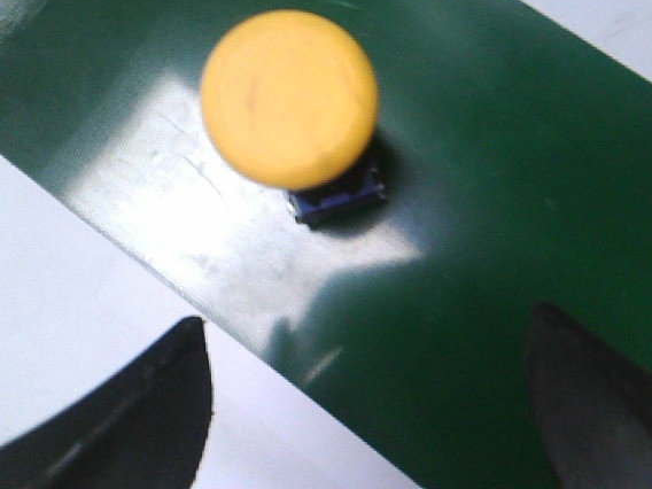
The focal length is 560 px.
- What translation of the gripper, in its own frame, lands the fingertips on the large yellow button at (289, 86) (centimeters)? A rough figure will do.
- Left by 2 centimeters, up by 5 centimeters and forward by 2 centimeters
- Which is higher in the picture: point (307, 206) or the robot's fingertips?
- Point (307, 206)
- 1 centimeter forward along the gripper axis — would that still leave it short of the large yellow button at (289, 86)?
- Yes
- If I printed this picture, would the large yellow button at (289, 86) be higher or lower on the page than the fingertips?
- Higher
